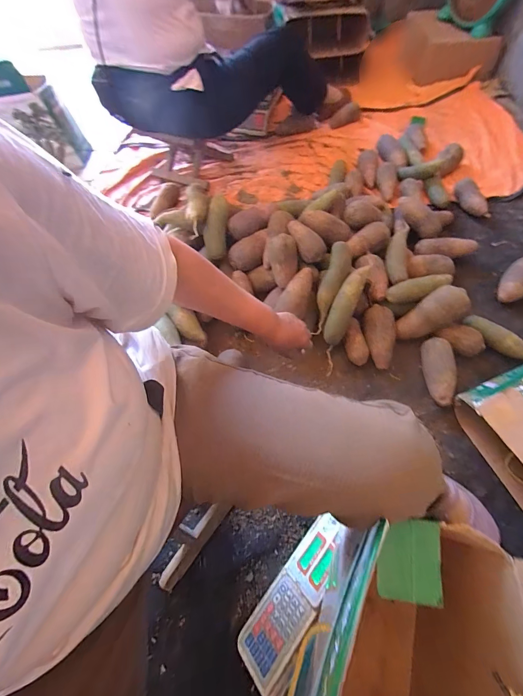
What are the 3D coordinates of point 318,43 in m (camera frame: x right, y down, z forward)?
(0.234, -1.207, 1.081)

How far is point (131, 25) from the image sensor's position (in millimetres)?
641

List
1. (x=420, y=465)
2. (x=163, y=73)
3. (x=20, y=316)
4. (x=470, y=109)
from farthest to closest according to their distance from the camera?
(x=470, y=109), (x=163, y=73), (x=420, y=465), (x=20, y=316)

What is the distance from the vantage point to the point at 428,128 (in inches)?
42.72

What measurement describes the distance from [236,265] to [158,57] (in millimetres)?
509

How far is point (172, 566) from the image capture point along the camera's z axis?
650mm

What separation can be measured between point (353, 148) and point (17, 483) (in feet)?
4.514

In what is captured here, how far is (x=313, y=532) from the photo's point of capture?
2.039 ft

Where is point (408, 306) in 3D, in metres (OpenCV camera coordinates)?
(0.386, -0.113, 0.745)

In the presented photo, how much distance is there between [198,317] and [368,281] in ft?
1.442

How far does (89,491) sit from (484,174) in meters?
1.311

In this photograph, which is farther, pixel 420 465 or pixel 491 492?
pixel 491 492

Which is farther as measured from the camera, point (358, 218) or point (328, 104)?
point (328, 104)

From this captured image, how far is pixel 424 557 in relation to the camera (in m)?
0.320

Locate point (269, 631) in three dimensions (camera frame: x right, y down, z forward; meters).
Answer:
(0.023, 0.465, 0.568)

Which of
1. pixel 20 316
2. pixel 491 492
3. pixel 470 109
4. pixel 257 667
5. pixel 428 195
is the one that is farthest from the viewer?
pixel 470 109

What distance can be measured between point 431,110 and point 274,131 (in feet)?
2.160

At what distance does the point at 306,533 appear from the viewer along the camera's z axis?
635 millimetres

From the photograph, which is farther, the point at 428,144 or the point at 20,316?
the point at 428,144

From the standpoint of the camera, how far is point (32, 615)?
236 mm

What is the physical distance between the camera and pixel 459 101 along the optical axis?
1100 mm

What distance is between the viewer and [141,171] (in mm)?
1144

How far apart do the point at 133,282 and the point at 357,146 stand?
1.247m
